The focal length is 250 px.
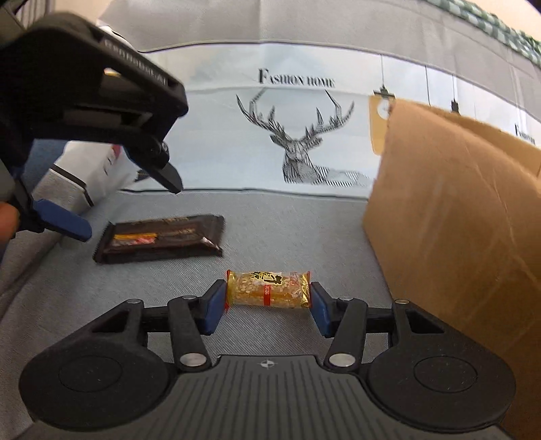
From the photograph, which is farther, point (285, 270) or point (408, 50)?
point (408, 50)

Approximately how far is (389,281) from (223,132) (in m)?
0.323

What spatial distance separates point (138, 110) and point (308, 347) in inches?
6.13

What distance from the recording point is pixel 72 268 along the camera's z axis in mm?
178

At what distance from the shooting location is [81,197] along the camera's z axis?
7.57 inches

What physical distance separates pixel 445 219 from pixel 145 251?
0.707 feet

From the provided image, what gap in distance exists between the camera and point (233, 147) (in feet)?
1.220

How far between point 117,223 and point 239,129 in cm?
24.5

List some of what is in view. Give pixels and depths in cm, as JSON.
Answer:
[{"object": "gold-wrapped snack", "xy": [267, 289], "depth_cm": 13.6}, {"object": "cardboard box", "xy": [450, 210], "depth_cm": 10.8}, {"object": "dark bar", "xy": [159, 239], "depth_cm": 20.0}]

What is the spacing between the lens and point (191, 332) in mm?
71

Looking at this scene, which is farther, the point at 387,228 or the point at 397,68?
the point at 397,68

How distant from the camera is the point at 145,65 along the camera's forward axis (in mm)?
76

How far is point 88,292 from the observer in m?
0.162

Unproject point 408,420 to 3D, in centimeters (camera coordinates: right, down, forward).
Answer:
(2.8, 3.9, 3.4)

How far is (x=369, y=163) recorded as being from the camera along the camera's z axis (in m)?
0.362

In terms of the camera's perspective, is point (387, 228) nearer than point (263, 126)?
Yes

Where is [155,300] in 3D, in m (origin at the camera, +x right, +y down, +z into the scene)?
(-0.082, 0.052, 0.165)

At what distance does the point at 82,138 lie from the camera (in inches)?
3.22
